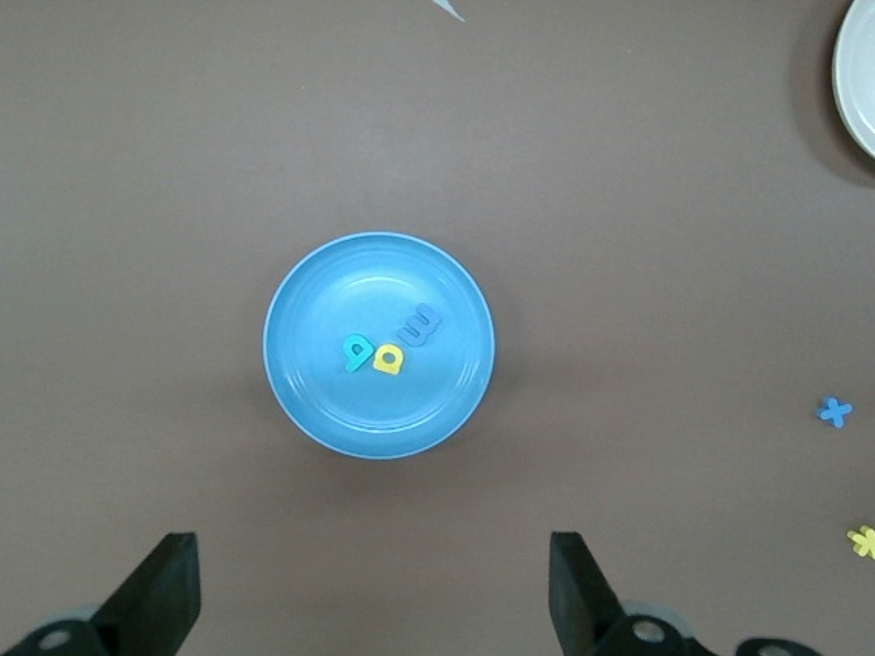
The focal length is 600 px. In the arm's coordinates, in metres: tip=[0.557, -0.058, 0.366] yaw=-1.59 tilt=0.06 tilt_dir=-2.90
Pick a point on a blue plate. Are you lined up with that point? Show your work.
Blue plate: at (380, 332)
Spot straight below the gripper: (396, 332)
Offset right in the image ≈ -0.014 m
Offset up in the image ≈ 0.000 m
Image right, in the arm's axes = (cos(yaw), sin(yaw)) = (cos(-1.59), sin(-1.59)) = (-0.019, -1.000)
Image up, in the arm's axes = (-sin(yaw), cos(yaw)) = (1.000, -0.019)
Move = offset right · image right + offset up · image up = -0.014 · (-0.019, -1.000) + 0.000 · (1.000, -0.019) = (0.000, 0.014) m
New position = tip + move = (0.557, -0.058) + (0.000, 0.014) = (0.557, -0.044) m
Distance to move = √(0.000² + 0.014²) = 0.014 m
Lined up (within 0.02 m)? 0.014 < 0.02, so yes
